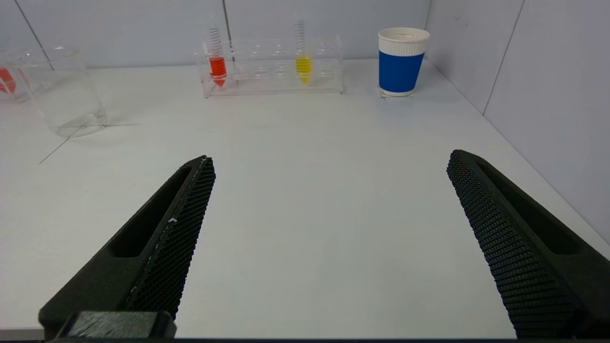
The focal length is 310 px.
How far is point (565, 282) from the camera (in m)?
0.066
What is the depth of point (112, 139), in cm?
42.8
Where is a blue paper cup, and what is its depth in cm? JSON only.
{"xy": [403, 41], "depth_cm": 44.7}
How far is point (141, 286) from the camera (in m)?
0.069
